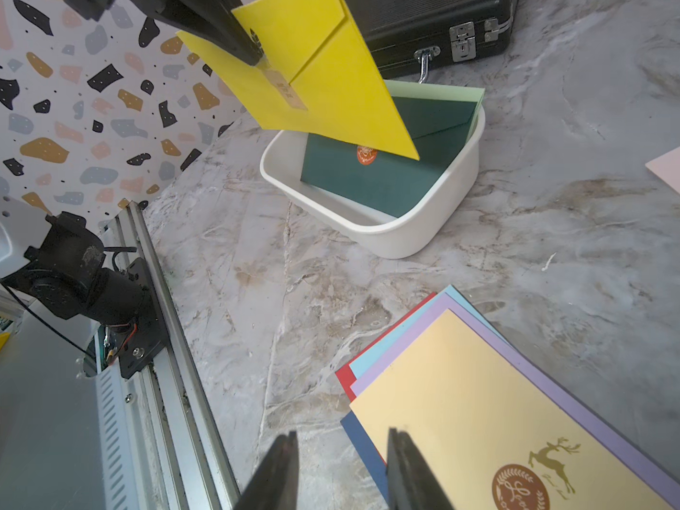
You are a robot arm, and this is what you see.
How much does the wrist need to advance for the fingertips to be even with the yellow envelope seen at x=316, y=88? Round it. 0.19 meters.
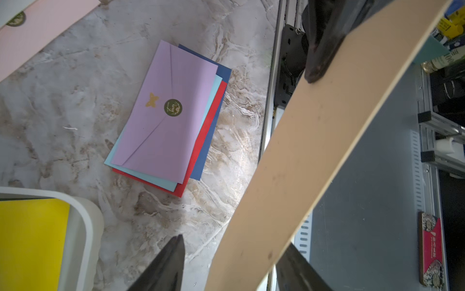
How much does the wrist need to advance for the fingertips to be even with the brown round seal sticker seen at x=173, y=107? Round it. 0.23 meters.
